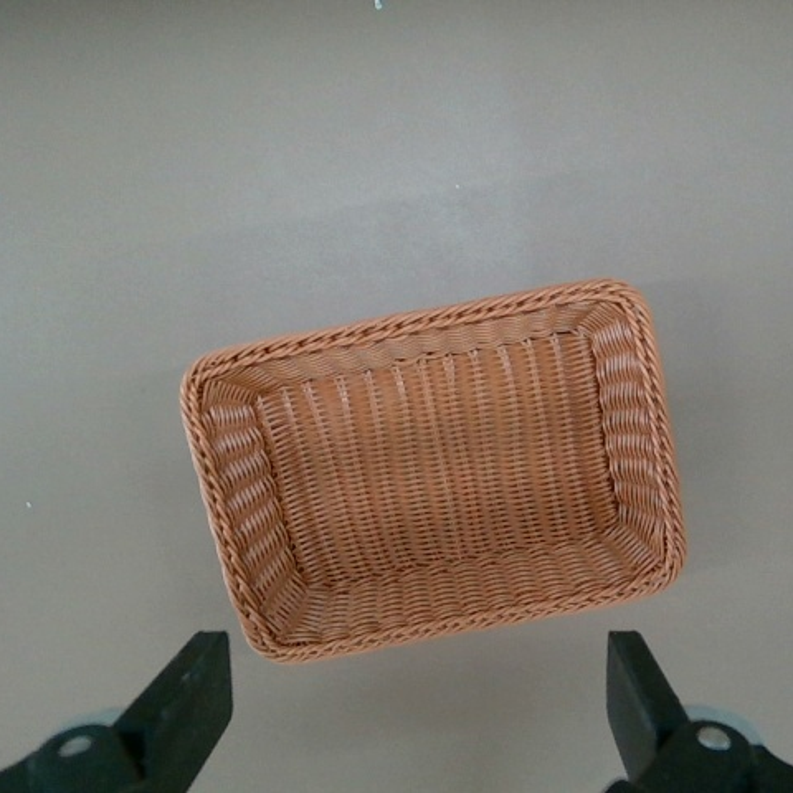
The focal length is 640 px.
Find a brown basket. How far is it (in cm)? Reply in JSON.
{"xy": [423, 324], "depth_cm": 42.4}
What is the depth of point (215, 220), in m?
0.465
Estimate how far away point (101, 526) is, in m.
0.503
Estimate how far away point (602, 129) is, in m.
0.463
